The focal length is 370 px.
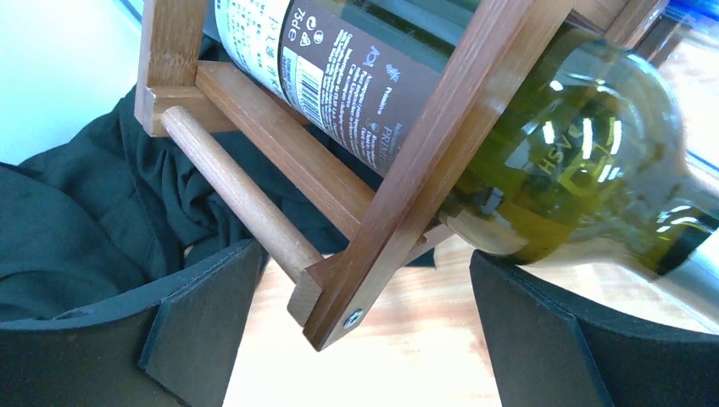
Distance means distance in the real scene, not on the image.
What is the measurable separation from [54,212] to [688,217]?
34.1cm

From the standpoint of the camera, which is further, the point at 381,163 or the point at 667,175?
the point at 381,163

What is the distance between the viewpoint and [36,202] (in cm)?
25.7

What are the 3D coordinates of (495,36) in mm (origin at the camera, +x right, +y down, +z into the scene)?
(22, -29, 62)

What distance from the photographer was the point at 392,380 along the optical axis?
24.5 cm

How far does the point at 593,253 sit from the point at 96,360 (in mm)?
108

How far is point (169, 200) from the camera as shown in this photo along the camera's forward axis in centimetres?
27.5

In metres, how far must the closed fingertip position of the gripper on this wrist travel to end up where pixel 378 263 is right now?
0.054

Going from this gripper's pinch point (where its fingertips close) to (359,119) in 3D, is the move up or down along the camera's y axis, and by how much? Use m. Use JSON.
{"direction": "up", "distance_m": 0.045}

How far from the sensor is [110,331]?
0.209 ft

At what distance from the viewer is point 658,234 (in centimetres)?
8.3

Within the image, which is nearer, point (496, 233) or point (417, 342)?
point (496, 233)

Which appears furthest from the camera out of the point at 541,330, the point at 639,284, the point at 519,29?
the point at 639,284

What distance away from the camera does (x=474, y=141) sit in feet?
0.259

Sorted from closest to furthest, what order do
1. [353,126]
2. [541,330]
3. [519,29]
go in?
[519,29]
[541,330]
[353,126]

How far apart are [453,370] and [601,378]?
0.622ft

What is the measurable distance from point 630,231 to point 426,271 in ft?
0.622

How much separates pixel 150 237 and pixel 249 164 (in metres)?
0.096

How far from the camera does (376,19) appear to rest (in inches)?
4.02

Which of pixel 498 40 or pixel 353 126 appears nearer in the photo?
pixel 498 40

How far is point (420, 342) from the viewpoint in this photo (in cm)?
25.1

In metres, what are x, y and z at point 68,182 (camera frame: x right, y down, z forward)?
(-0.229, -0.019, 0.278)

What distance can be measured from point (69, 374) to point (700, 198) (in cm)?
12.6

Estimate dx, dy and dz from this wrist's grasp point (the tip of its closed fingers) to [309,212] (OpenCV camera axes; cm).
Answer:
(-4.4, -1.4, 14.2)

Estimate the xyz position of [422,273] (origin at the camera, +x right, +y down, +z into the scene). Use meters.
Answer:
(0.042, 0.049, 0.269)

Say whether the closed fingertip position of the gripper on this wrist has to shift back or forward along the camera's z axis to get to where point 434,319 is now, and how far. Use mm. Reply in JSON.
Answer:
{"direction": "forward", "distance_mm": 106}

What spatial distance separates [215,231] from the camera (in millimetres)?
281
